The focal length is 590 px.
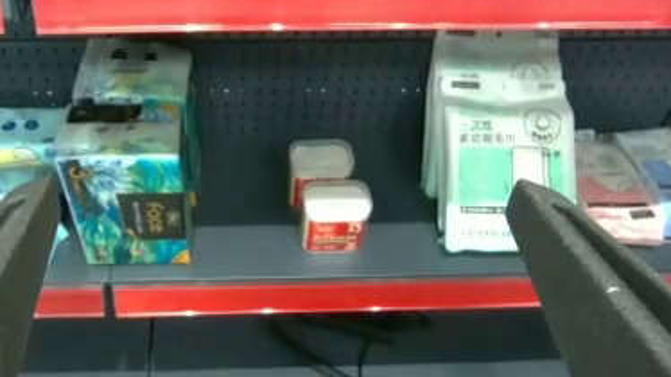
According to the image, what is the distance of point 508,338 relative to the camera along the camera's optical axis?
3.848 feet

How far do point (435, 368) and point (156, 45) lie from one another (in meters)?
0.748

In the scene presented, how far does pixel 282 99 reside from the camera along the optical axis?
35.50 inches

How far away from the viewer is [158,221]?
67.3cm

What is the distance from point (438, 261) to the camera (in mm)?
800

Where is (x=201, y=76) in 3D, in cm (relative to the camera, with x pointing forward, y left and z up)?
(85.2, 19.4, 16.2)

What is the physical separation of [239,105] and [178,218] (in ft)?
0.903

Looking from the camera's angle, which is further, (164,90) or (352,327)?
(352,327)

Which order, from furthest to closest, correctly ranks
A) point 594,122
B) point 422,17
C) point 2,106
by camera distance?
point 594,122
point 2,106
point 422,17

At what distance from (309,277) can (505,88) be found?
0.379m

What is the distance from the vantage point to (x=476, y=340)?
115.8 cm

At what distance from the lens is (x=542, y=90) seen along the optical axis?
87.6 cm

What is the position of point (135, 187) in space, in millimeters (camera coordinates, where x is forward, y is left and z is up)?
(628, 218, 1)

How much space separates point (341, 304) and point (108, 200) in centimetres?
32.1

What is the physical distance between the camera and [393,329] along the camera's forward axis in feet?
3.746

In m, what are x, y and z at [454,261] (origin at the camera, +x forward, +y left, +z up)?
(0.804, -0.153, -0.097)

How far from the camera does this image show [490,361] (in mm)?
1138

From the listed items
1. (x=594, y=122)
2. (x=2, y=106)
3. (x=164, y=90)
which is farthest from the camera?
(x=594, y=122)

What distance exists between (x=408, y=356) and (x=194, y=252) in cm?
53.0

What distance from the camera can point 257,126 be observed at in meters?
0.923

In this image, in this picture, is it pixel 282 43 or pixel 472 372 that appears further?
pixel 472 372

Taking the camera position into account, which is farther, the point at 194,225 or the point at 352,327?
the point at 352,327

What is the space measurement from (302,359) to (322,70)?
517mm
